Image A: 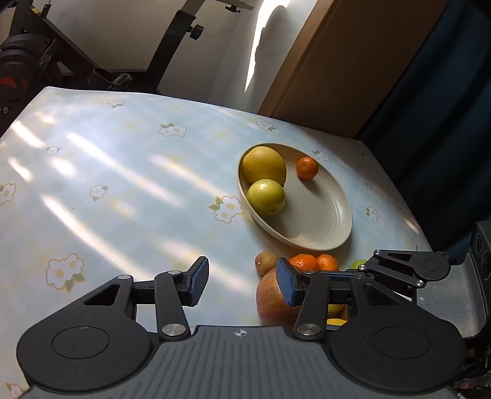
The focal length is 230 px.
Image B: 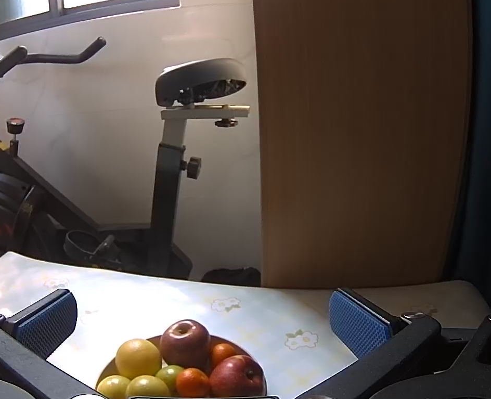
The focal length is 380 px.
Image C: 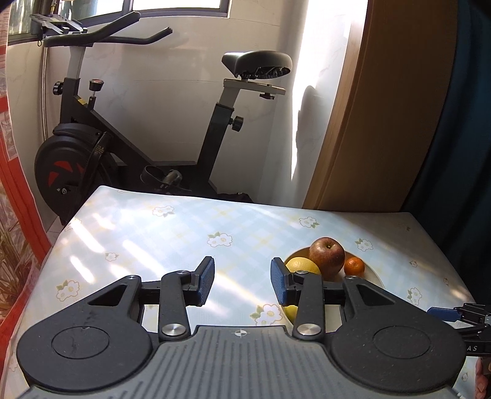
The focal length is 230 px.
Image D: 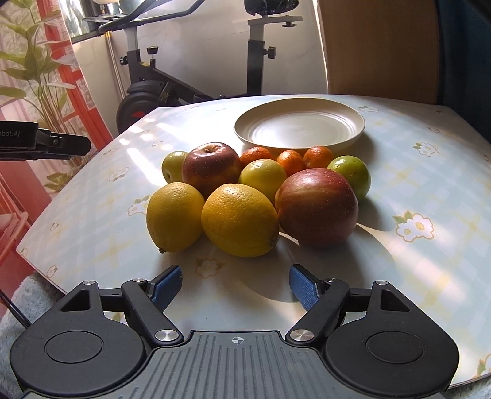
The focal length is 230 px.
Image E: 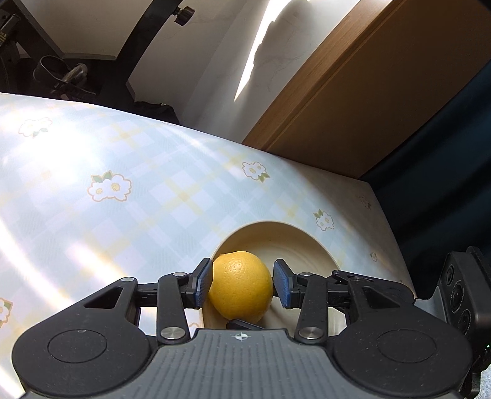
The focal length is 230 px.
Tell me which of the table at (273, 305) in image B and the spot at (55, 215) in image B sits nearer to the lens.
table at (273, 305) in image B

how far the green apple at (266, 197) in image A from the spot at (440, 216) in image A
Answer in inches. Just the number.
23.6

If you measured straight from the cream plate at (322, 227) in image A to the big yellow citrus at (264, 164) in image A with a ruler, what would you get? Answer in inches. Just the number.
5.2

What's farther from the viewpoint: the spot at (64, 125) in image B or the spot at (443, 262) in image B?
spot at (64, 125) in image B

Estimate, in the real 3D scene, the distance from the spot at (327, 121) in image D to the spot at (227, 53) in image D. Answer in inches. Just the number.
38.7

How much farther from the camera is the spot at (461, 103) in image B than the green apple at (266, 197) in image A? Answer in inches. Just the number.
9.7

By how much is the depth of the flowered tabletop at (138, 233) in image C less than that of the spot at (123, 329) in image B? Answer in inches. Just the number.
5.5

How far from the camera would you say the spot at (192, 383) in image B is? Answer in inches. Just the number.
14.4

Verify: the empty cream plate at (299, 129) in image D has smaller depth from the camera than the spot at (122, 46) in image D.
yes

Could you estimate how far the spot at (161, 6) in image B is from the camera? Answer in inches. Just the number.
44.1

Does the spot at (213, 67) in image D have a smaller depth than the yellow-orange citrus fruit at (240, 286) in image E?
no

